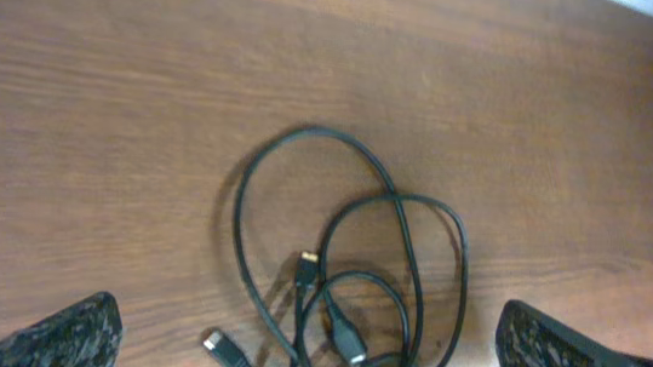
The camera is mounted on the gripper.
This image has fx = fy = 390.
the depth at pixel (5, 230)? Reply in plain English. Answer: Relative to the camera, pixel (5, 230) sits at a depth of 0.227 m.
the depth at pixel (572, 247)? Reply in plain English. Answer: Relative to the camera, pixel (572, 247) sits at a depth of 0.471 m.
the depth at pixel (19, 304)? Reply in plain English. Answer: Relative to the camera, pixel (19, 304) sits at a depth of 0.224 m.
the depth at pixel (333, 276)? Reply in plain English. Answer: Relative to the camera, pixel (333, 276) sits at a depth of 0.309 m.
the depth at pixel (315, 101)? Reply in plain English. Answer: Relative to the camera, pixel (315, 101) sits at a depth of 0.345 m.
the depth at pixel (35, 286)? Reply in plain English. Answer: Relative to the camera, pixel (35, 286) sits at a depth of 0.229 m.
